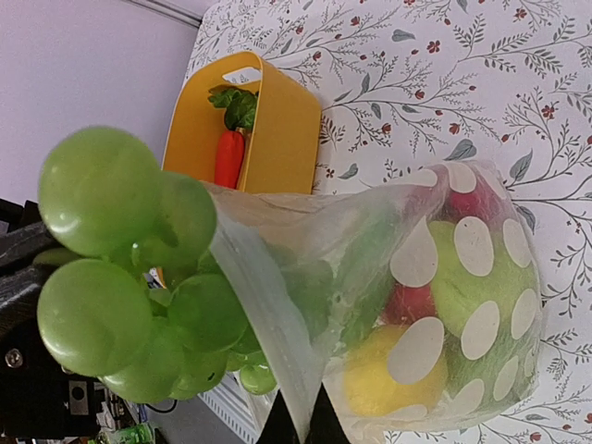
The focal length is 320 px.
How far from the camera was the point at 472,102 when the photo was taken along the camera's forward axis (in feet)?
0.85

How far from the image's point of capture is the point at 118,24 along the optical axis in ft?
1.91

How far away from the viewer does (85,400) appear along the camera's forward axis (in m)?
0.10

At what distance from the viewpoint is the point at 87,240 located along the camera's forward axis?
4.5cm

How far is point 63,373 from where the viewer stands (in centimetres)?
8.6

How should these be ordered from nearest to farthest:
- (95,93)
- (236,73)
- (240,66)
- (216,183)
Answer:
(240,66) < (236,73) < (216,183) < (95,93)

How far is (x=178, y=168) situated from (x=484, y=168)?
0.40m

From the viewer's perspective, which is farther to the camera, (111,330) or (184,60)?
(184,60)

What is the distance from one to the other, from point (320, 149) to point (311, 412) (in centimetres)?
34.4

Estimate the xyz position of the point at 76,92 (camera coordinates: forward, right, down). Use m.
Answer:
(0.557, -0.505, -0.293)

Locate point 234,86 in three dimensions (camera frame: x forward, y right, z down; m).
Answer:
(0.423, -0.091, -0.194)

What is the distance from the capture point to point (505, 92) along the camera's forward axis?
0.775 feet

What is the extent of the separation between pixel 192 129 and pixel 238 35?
0.25m

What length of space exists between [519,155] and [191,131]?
42.8cm

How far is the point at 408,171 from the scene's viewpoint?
307 millimetres

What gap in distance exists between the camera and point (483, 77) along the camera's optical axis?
0.25 m

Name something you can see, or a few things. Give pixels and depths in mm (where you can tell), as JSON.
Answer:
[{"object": "yellow tub", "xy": [287, 139], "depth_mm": 329}, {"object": "white sticker", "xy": [242, 74], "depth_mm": 382}, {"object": "worktop", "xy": [481, 83], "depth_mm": 252}, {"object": "zip-top bag", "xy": [462, 305]}]

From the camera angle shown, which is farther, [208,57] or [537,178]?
[208,57]
